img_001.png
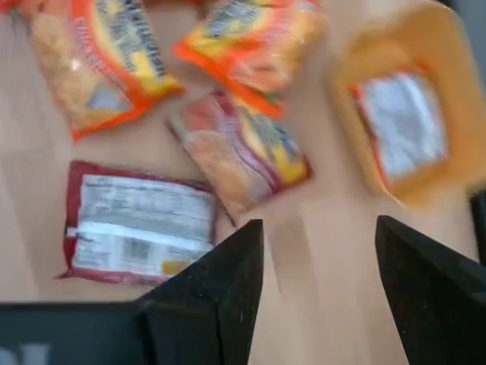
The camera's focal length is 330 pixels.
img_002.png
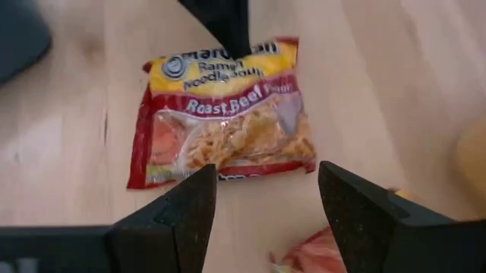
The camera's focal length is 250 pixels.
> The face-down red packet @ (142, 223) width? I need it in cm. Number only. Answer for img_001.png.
14.1
